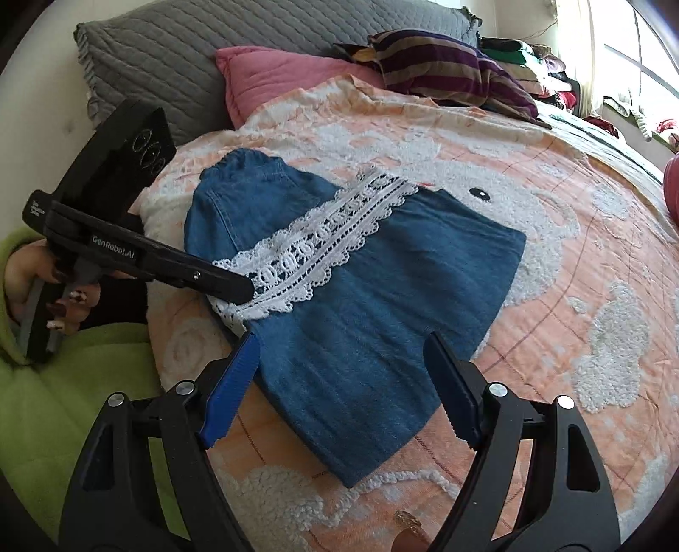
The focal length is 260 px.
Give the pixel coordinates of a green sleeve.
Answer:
(9, 345)

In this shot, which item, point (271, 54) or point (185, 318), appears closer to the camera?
point (185, 318)

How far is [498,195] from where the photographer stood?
0.916 feet

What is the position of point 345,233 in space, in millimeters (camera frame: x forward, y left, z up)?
(203, -5, 29)

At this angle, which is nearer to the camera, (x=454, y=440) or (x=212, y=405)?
(x=212, y=405)

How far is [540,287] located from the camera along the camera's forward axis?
0.578 feet

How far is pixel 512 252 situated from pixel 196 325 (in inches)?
10.06

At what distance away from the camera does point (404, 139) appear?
43.0cm

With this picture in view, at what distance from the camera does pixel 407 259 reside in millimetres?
180

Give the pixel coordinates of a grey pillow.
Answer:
(203, 51)

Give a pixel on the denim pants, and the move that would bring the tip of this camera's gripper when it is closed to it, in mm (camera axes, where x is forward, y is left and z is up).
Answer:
(361, 271), offset (49, -14, 36)

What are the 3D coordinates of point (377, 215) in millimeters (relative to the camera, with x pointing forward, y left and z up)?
(211, -32, 45)

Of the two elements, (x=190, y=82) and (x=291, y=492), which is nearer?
(x=291, y=492)

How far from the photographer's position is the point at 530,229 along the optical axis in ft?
0.760

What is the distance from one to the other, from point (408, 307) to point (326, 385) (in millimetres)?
69

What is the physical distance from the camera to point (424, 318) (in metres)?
0.150

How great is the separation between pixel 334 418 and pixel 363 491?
0.043 meters

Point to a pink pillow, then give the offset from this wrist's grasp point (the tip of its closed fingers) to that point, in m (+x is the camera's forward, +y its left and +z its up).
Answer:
(276, 76), offset (0.421, 0.170, 0.562)

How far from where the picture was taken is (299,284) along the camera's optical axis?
17.8 centimetres

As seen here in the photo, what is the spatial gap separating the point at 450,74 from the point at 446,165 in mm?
469

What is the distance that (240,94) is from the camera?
54.9 centimetres
